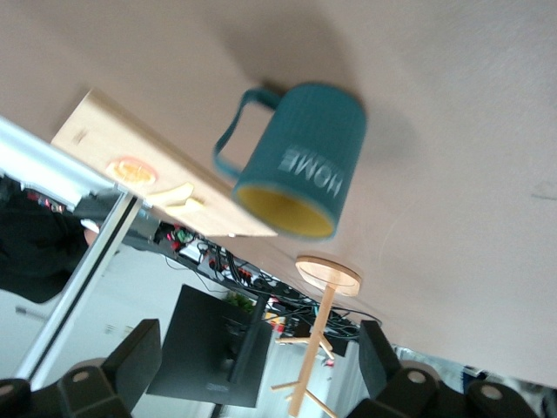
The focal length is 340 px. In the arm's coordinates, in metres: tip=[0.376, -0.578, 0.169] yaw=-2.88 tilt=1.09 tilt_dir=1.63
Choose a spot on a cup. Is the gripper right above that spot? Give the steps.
Cup: at (296, 175)
Going straight down, the gripper lands at: (356, 76)
Offset right in the picture ≈ -0.016 m
Offset up in the picture ≈ -0.008 m
Picture right, in the arm's axes = (cos(yaw), sin(yaw)) = (cos(-2.88), sin(-2.88)) = (-0.966, -0.259)
Picture up, in the arm's axes = (-sin(yaw), cos(yaw)) = (0.259, -0.966)
Move = offset right · picture right + offset up · picture up = -0.016 · (-0.966, -0.259) + (-0.008) · (0.259, -0.966) = (0.013, 0.012) m
Goal = tip + move = (0.376, -0.578) + (0.013, 0.012) = (0.389, -0.566) m
Distance to move = √(0.013² + 0.012²) = 0.018 m
Lined up (within 0.02 m)? 0.018 < 0.02, so yes
